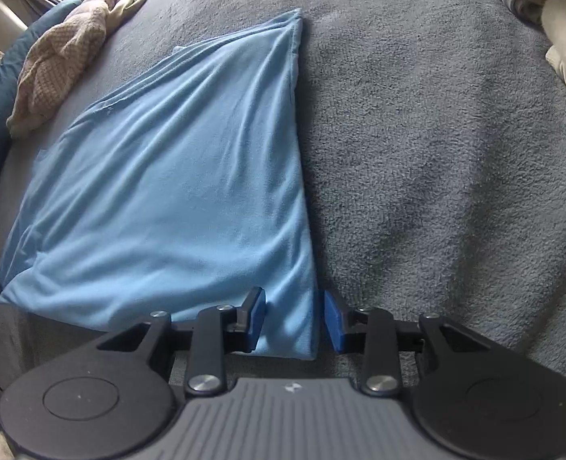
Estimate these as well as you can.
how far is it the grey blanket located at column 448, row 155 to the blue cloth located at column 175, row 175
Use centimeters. 18.7 cm
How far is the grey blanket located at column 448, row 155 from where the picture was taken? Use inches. 5.7 in
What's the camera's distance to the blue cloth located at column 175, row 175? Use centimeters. 21.7 cm
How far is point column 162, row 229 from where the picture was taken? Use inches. 8.2 in
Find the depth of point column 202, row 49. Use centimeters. 25.8 cm
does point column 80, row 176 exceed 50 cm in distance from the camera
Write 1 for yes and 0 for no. 0
